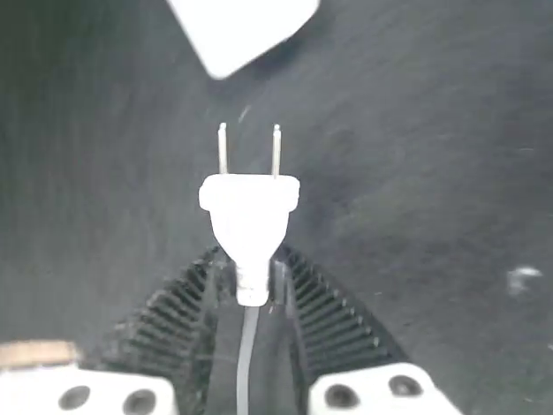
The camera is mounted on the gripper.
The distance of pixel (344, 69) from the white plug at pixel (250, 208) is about 6 cm.
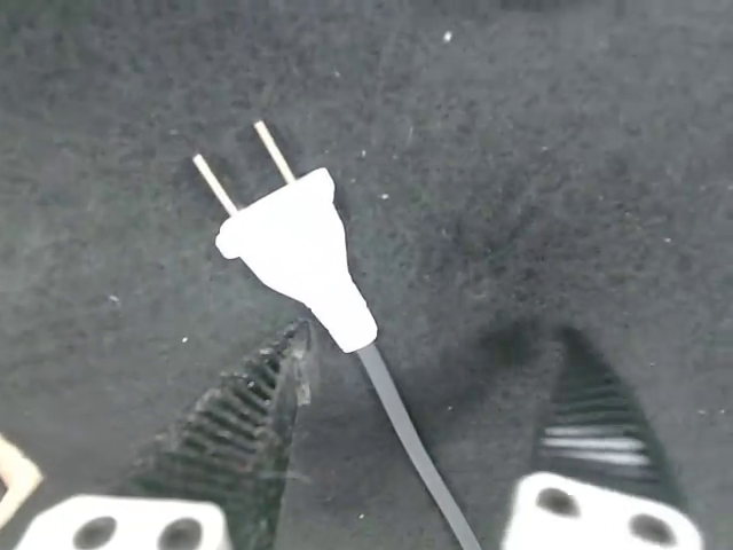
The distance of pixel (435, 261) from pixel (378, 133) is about 3 cm.
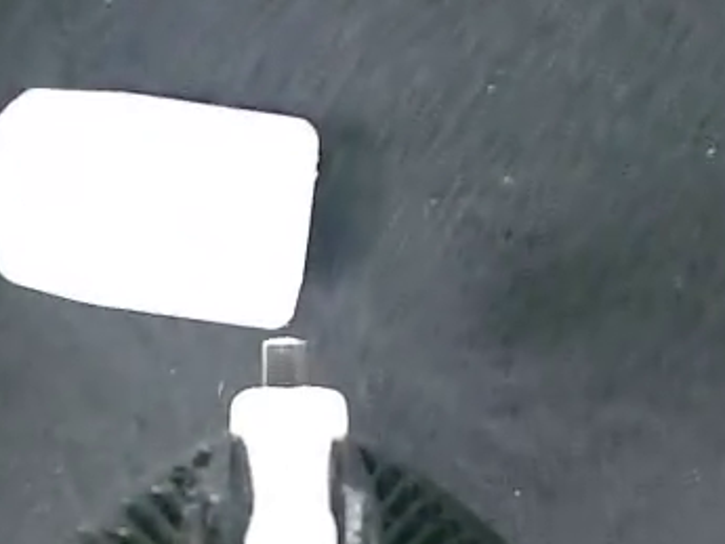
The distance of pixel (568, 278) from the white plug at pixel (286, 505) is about 7 cm.
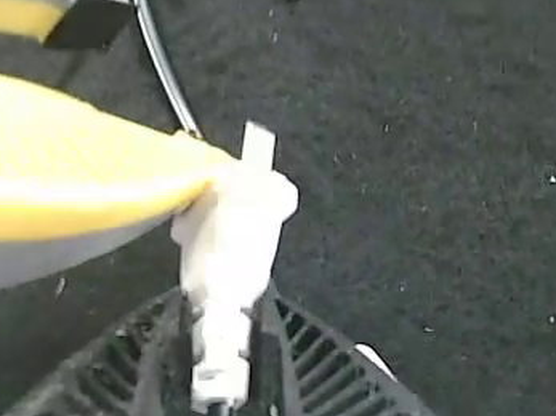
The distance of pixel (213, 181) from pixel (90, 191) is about 3 cm.
